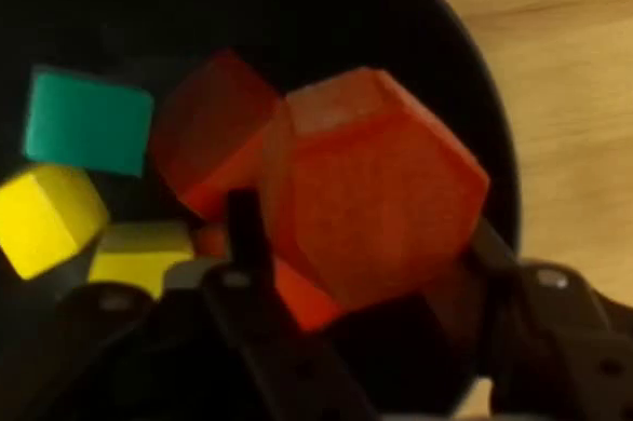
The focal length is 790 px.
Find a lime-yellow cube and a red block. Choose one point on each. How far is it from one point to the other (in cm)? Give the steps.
Lime-yellow cube: pixel (44, 214), depth ≈ 23.8 cm
Red block: pixel (217, 108), depth ≈ 23.0 cm
Offset in the image plane ≈ 6.0 cm
Depth offset = 23.8 - 23.0 = 0.8 cm
Total distance = sqrt(offset in the image plane^2 + depth offset^2) = sqrt(6.0^2 + 0.8^2) = 6.1 cm
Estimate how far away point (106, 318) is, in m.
0.11
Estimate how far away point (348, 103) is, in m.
0.14
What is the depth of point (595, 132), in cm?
26.5
